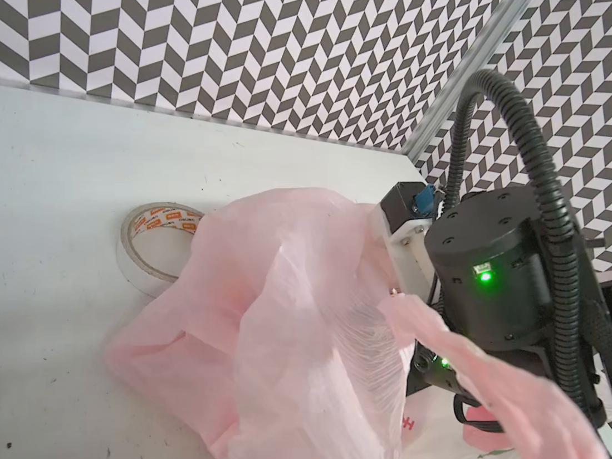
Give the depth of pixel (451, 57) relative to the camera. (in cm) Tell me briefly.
Seen from the camera, pixel (451, 57) lies at a depth of 70.0 cm.
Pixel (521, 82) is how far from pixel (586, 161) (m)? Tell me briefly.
A string stretched from pixel (586, 161) to pixel (521, 82) would measure 0.174 m.
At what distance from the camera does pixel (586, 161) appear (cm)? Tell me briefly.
Relative to the camera, pixel (586, 161) sits at a depth of 59.2 cm.
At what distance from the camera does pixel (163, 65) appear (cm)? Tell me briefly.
Measured from the camera, pixel (163, 65) is 49.0 cm away.
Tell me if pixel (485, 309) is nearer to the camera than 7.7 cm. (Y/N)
N
